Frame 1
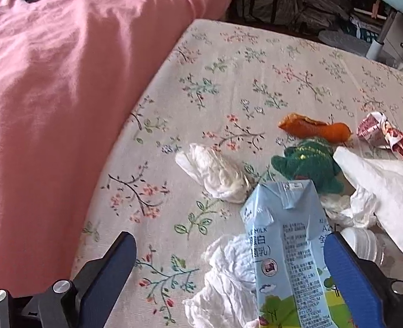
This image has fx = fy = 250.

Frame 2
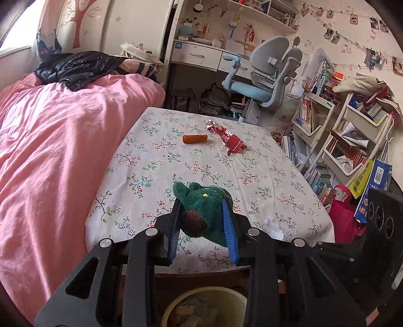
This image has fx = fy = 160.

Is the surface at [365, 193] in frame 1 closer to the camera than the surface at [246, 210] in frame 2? yep
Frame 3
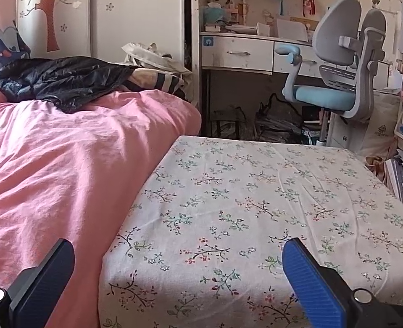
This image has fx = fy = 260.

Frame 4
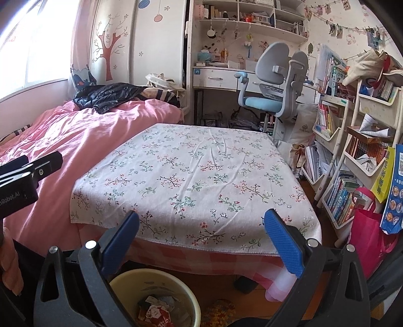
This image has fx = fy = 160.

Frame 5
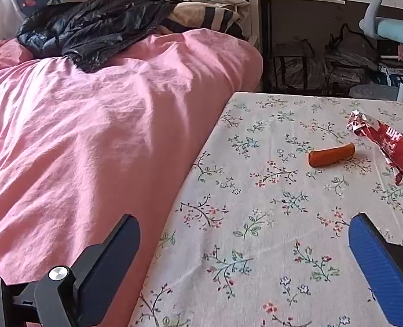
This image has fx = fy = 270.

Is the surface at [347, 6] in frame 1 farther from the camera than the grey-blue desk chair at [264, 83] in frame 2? yep
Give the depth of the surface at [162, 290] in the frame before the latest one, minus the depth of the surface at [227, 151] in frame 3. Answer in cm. -26.3
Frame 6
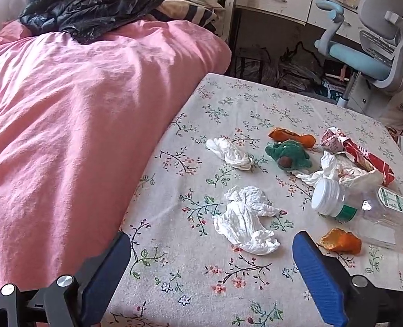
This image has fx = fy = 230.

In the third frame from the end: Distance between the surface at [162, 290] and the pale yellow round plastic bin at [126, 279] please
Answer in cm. 14.7
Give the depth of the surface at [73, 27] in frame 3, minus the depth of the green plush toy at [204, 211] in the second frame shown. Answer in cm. 118.5
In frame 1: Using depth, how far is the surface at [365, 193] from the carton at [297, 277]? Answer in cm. 8.0
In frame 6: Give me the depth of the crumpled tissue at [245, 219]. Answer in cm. 21.1
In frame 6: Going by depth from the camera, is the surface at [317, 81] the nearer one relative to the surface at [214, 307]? nope
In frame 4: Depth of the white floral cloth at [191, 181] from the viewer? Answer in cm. 30.8
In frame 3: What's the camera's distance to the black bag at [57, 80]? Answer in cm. 89.1
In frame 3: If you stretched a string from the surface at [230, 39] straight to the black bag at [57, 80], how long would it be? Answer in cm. 93.6
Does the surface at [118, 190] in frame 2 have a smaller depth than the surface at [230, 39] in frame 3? yep
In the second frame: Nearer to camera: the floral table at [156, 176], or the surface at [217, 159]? floral table at [156, 176]
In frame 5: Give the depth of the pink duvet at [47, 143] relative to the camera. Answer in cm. 31.6
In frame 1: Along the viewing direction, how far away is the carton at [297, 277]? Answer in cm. 13.2
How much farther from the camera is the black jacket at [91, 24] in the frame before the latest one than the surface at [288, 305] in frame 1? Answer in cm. 64.1
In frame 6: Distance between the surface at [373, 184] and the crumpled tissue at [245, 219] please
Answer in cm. 15.6
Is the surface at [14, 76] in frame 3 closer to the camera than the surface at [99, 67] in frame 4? yep
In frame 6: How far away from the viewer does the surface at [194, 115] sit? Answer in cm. 35.4
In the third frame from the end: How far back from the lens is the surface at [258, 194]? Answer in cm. 27.4
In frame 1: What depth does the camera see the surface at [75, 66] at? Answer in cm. 22.0
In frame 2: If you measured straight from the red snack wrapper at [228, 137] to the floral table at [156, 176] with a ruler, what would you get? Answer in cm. 25.5
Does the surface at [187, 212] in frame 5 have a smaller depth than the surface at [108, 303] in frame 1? nope
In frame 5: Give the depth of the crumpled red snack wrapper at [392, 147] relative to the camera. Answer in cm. 31.5
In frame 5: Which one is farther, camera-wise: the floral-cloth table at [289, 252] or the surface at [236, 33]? surface at [236, 33]
